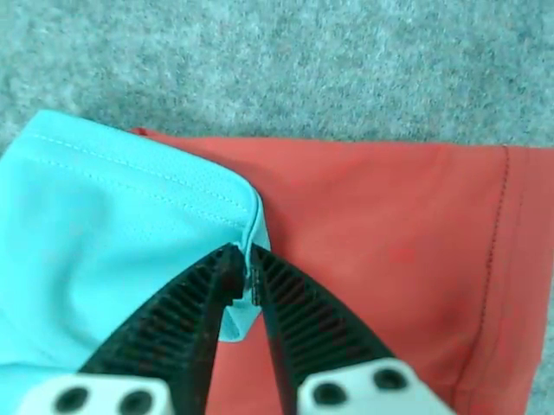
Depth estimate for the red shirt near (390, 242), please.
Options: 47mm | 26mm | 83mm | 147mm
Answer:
147mm
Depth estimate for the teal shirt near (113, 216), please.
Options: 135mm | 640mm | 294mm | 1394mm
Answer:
135mm
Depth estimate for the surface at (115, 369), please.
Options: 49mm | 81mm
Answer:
81mm
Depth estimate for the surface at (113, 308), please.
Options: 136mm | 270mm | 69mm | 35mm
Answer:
136mm
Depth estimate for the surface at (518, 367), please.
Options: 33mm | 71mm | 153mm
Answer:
153mm
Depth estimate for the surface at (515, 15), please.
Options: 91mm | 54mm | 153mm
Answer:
153mm
